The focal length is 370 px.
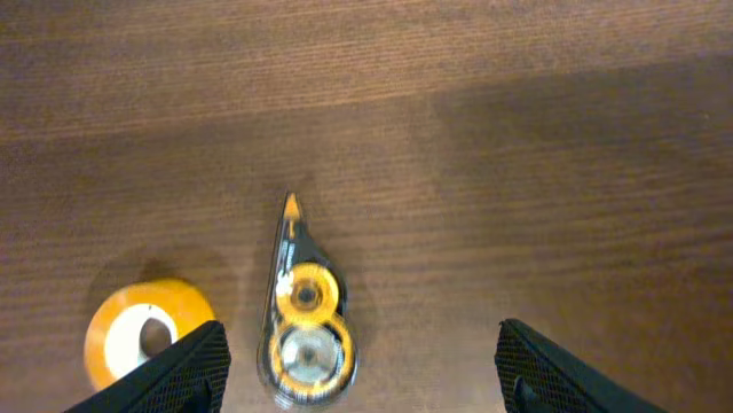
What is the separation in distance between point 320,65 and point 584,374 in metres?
0.182

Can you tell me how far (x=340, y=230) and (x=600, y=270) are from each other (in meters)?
0.130

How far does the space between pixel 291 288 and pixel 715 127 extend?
0.223m

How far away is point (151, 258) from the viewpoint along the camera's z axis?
0.195 metres

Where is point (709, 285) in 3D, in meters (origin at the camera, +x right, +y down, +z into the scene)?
(0.165, 0.037, 0.177)

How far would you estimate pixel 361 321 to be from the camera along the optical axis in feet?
0.609

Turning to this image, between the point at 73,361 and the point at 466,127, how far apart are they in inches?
9.36

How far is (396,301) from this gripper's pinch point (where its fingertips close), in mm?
92

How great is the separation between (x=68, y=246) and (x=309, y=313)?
0.459 feet

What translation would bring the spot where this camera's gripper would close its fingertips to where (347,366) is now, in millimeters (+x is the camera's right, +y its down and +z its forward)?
(-8, 41, 78)

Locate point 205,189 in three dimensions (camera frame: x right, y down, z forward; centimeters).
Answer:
(-8.5, -0.9, 19.7)

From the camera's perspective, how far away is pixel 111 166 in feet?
0.660

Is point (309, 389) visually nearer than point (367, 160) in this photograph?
Yes

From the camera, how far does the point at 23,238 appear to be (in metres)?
0.200

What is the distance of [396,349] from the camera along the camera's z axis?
7.22 inches

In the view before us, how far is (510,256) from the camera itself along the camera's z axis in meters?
0.184

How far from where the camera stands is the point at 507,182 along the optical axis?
18.7 cm

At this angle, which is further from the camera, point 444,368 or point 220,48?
point 220,48

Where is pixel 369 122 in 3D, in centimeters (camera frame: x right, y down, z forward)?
(0.1, -4.5, 19.5)

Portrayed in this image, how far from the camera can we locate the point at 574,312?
180 millimetres

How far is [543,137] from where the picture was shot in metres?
0.188

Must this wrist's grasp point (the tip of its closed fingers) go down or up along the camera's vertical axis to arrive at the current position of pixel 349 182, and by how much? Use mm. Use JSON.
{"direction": "up", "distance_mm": 46}

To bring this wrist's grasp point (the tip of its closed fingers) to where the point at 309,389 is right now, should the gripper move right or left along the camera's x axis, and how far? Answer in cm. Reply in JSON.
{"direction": "left", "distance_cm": 2.6}

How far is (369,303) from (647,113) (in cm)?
17.0
